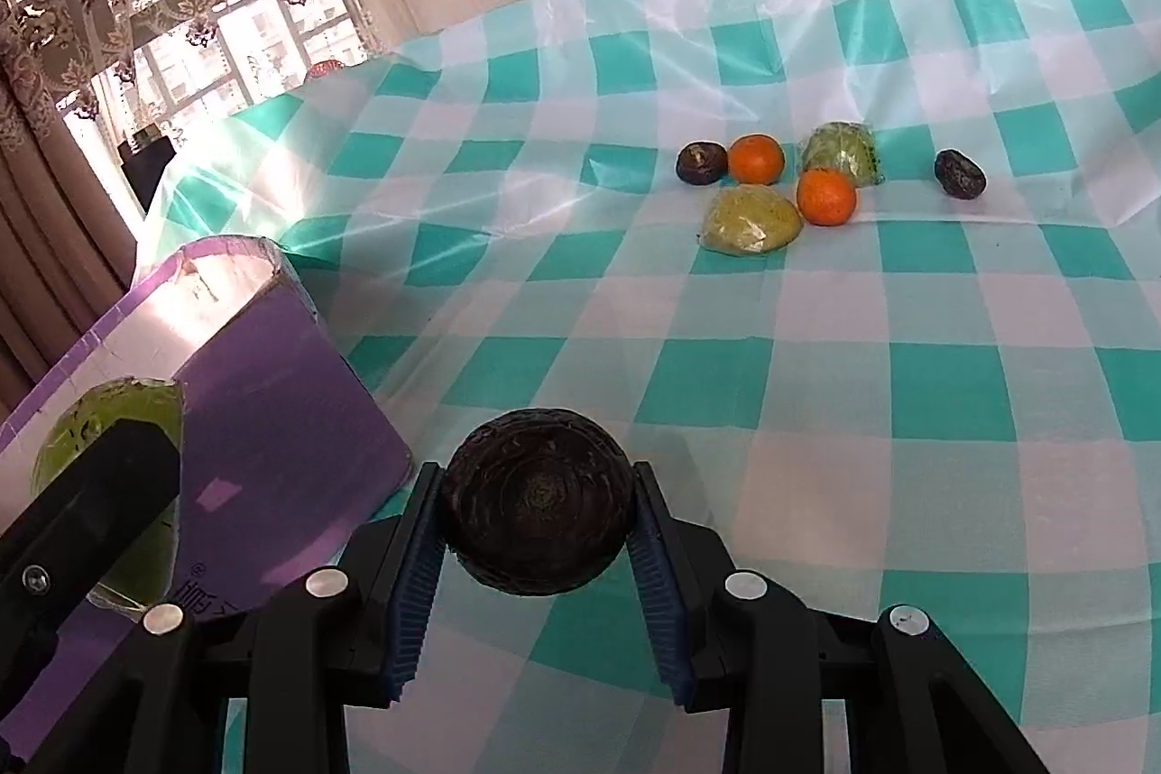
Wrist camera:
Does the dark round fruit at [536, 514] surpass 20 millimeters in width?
Yes.

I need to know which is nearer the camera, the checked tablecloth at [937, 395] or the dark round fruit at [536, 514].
The dark round fruit is the nearer one.

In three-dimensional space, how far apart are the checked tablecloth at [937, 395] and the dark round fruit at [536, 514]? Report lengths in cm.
Estimated: 19.0 centimeters.

